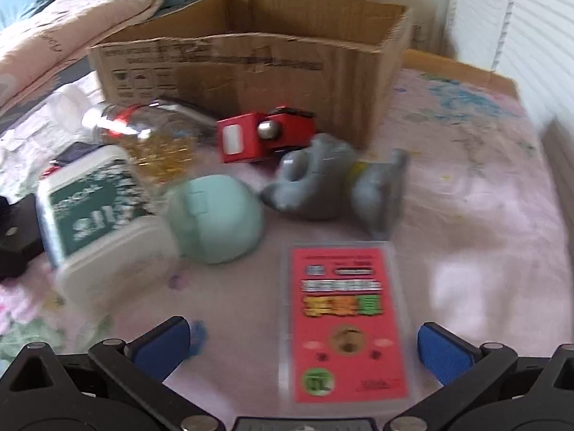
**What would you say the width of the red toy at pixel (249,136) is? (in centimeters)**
Something like 2.6 cm.

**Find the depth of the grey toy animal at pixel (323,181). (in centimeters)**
Looks like 17.5 cm.

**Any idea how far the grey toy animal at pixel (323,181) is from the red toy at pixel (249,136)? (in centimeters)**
5.7 cm

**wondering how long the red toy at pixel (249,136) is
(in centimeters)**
Roughly 6.1 cm.

